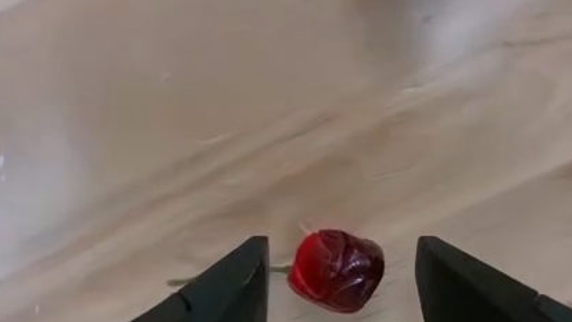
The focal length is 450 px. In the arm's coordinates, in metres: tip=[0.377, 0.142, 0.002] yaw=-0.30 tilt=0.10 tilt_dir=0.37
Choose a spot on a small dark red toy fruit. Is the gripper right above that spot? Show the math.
Small dark red toy fruit: pixel (336, 274)
Spot straight below the gripper: (351, 259)
Error right in the image ≈ -0.004 m
Error up in the image ≈ -0.002 m
Image right, in the arm's axes = (cos(yaw), sin(yaw)) = (cos(-0.30), sin(-0.30)) = (0.955, -0.296)
Image up, in the arm's axes = (-sin(yaw), cos(yaw)) = (0.296, 0.955)
Move = error right * image right + error up * image up = -0.004 * (0.955, -0.296) + (-0.002) * (0.296, 0.955) = (-0.004, -0.001) m
Target = tip + move = (0.377, 0.142) + (-0.004, -0.001) = (0.373, 0.141) m
Distance to move = sqrt((-0.004)^2 + (-0.001)^2) = 0.004 m
Lined up (within 0.02 m)? 0.004 < 0.02, so yes
